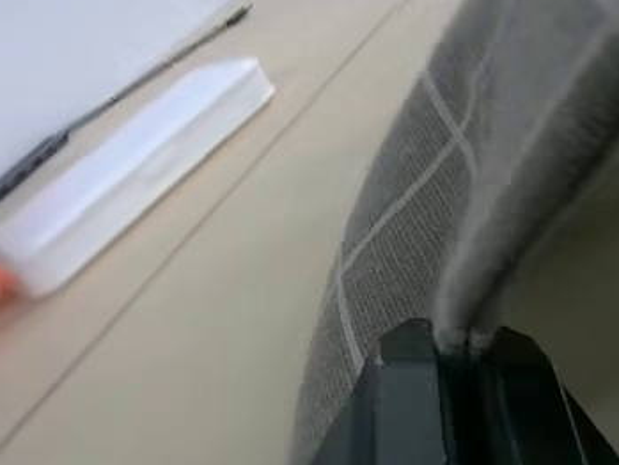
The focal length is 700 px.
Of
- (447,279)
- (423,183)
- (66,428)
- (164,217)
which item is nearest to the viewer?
(447,279)

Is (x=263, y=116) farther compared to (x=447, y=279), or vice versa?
(x=263, y=116)

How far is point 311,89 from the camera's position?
1.414 feet

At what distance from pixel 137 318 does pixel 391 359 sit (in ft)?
0.796

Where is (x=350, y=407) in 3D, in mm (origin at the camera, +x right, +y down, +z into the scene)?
(4, 18, 70)

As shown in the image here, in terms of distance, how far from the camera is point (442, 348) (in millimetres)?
77

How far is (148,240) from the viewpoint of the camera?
36.3 cm

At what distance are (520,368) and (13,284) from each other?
36.2cm

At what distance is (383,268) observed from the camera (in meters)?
0.116

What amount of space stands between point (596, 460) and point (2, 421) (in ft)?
0.907

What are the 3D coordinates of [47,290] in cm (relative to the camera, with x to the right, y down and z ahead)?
(-13.1, 3.0, 36.8)

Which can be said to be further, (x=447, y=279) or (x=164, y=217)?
(x=164, y=217)

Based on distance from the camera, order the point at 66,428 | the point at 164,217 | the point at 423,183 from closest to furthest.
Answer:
1. the point at 423,183
2. the point at 66,428
3. the point at 164,217

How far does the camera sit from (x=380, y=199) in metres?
0.124

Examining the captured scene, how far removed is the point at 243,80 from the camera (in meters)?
0.424

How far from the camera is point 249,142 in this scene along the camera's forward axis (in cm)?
40.5

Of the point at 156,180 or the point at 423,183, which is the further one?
the point at 156,180

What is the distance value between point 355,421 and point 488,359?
17 mm

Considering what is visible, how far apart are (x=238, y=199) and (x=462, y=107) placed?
24.5 centimetres

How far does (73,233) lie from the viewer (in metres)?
0.369

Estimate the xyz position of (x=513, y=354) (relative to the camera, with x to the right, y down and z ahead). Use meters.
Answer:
(0.022, 0.013, 0.073)

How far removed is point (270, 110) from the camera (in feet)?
1.423

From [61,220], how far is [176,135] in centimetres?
7.6
